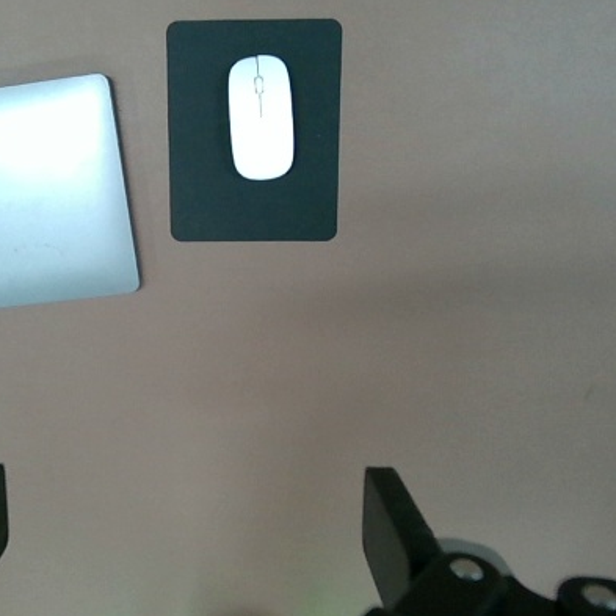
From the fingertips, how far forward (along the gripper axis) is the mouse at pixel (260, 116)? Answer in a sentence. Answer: The remaining forward travel before the fingers are even with the mouse at pixel (260, 116) is 0.413 m.
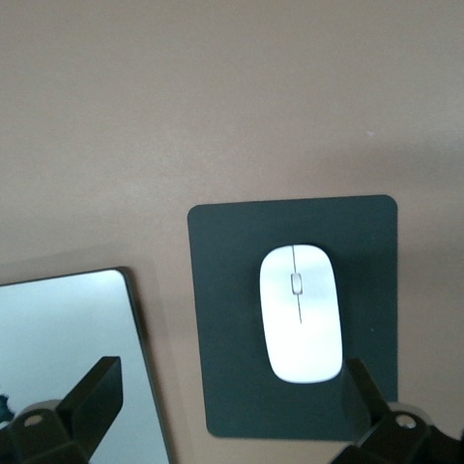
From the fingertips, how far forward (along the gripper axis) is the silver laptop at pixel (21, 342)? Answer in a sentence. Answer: The remaining forward travel before the fingers are even with the silver laptop at pixel (21, 342) is 0.160 m.
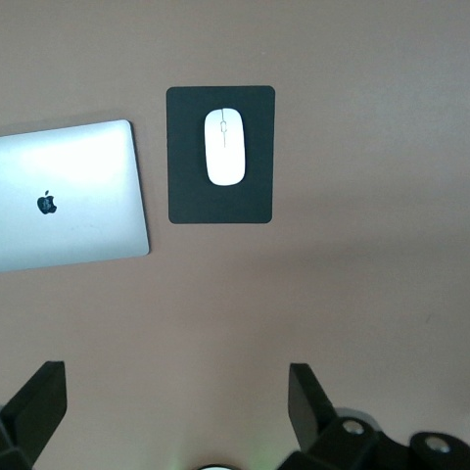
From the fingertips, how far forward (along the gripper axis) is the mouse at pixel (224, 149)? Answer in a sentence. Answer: The remaining forward travel before the fingers are even with the mouse at pixel (224, 149) is 0.418 m.
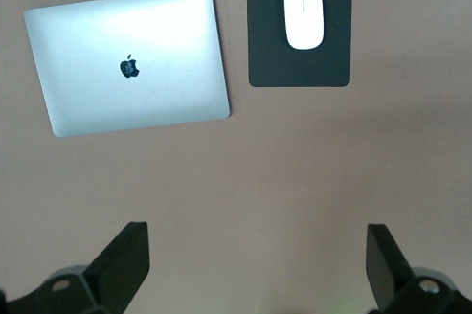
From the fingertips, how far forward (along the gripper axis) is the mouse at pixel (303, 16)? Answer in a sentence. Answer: The remaining forward travel before the fingers are even with the mouse at pixel (303, 16) is 0.417 m.
